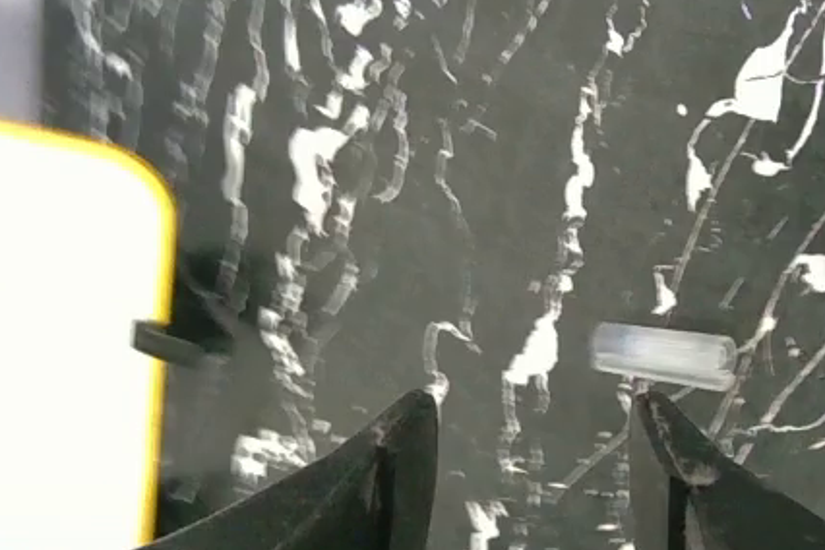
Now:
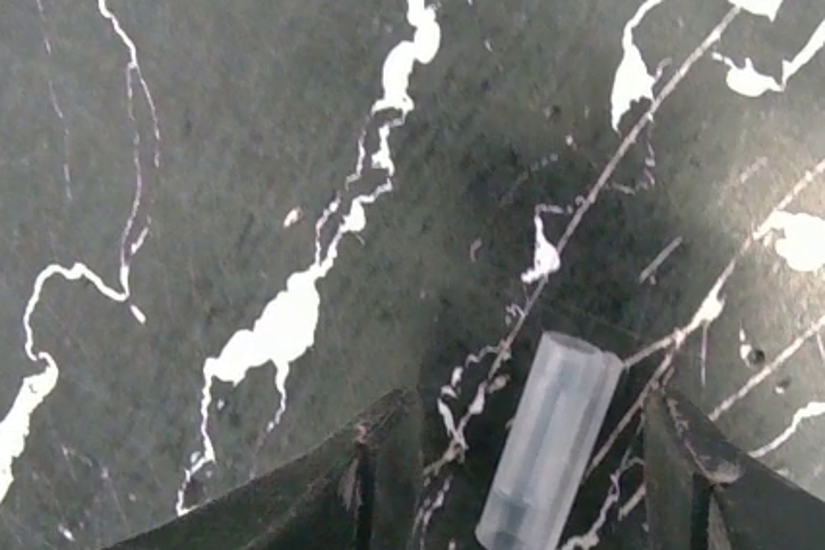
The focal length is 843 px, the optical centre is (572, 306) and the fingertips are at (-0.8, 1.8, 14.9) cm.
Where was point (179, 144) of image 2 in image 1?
[482, 251]
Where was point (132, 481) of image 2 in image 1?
[486, 444]
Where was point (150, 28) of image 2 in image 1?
[462, 189]
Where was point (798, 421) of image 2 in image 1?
out of view
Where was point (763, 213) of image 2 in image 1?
[791, 256]
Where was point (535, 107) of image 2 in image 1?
[646, 204]
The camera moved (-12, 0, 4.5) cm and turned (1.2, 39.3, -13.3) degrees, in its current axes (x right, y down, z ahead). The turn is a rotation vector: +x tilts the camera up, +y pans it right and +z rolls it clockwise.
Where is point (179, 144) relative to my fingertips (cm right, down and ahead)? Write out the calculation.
Same point in image 1: (482, 251)
Lens distortion: small
Without the rotation = (482, 251) rotated by (-1.2, -39.3, 13.3) degrees = (-250, 136)
Parallax in x = -250 − 179 = -429 px
Pixels from centre = -250 − 572 = -822 px
Depth = (focal length × move right − pixels from centre × move ahead) / parallax = (843 × (-12) − (-822) × 4.5) / (-429) = (-10116 − (-3699)) / (-429) = -6417 / (-429) = 15.0 cm
Right of the camera = (x − centre x) × depth / focal length = (179 − 572) × 15.0 / 843 = -7.0 cm
Down from the camera = (y − centre y) × depth / focal length = (144 − 306) × 15.0 / 843 = -2.9 cm
Offset = (right, down, depth) − fingertips = (-7.0, -2.9, 15.0) − (-0.8, 1.8, 14.9) = (-6.2, -4.7, 0.1) cm
Would closing now pinch that exact spot? no
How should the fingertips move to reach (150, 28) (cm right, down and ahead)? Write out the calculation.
Same point in image 1: (462, 189)
Lens distortion: small
Without the rotation = (462, 189) rotated by (-1.2, -39.3, 13.3) degrees = (-262, 42)
Parallax in x = -262 − 150 = -412 px
Pixels from centre = -262 − 572 = -834 px
Depth = (focal length × move right − pixels from centre × move ahead) / parallax = (843 × (-12) − (-834) × 4.5) / (-412) = (-10116 − (-3753)) / (-412) = -6363 / (-412) = 15.4 cm
Right of the camera = (x − centre x) × depth / focal length = (150 − 572) × 15.4 / 843 = -7.7 cm
Down from the camera = (y − centre y) × depth / focal length = (28 − 306) × 15.4 / 843 = -5.1 cm
Offset = (right, down, depth) − fingertips = (-7.7, -5.1, 15.4) − (-0.8, 1.8, 14.9) = (-6.9, -6.9, 0.5) cm
Would closing now pinch that exact spot? no
